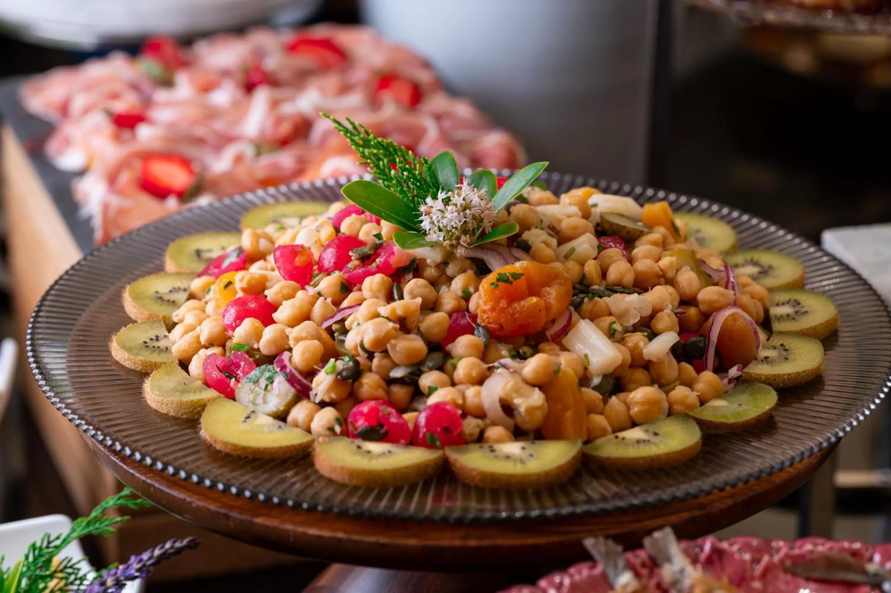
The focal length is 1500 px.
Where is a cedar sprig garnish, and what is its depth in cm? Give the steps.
Position in the image: (390, 162)
Edge pixels: (322, 113), (436, 194)
Apparent size = sqrt((436 - 322)^2 + (194 - 113)^2) = 140 px
Physical size: about 6.2 cm
Depth = focal length * physical size / apparent size = 1500 * 6.2 / 140 = 66.4 cm
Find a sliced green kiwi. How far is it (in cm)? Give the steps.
Position in the image: (374, 462)
Edge pixels: (313, 457), (441, 466)
Apparent size = sqrt((441 - 313)^2 + (466 - 457)^2) = 128 px
Physical size: about 4.9 cm
Depth = focal length * physical size / apparent size = 1500 * 4.9 / 128 = 57.4 cm
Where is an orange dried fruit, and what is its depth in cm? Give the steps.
Position in the image: (522, 299)
Edge pixels: (478, 315), (571, 281)
Apparent size = sqrt((571 - 478)^2 + (315 - 281)^2) = 99 px
Physical size: about 4.1 cm
Depth = focal length * physical size / apparent size = 1500 * 4.1 / 99 = 62.1 cm
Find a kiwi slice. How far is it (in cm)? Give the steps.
Position in the image: (515, 463)
Edge pixels: (449, 465), (581, 459)
Apparent size = sqrt((581 - 449)^2 + (465 - 459)^2) = 132 px
Physical size: about 5.0 cm
Depth = focal length * physical size / apparent size = 1500 * 5.0 / 132 = 56.8 cm
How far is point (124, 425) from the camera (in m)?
0.594
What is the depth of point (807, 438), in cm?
58.0
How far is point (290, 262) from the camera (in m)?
0.676
